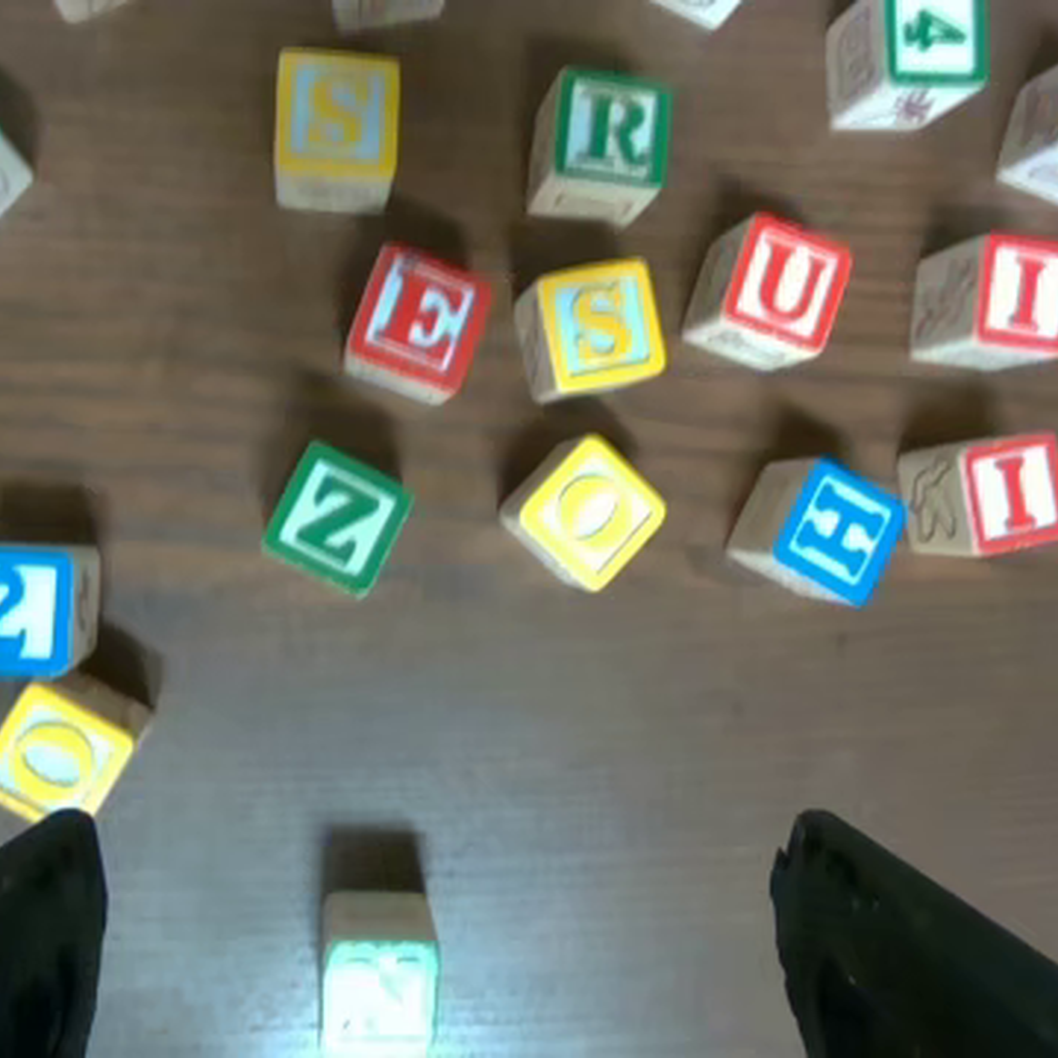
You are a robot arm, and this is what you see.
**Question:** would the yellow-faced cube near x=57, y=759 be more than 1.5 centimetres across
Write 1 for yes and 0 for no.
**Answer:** 1

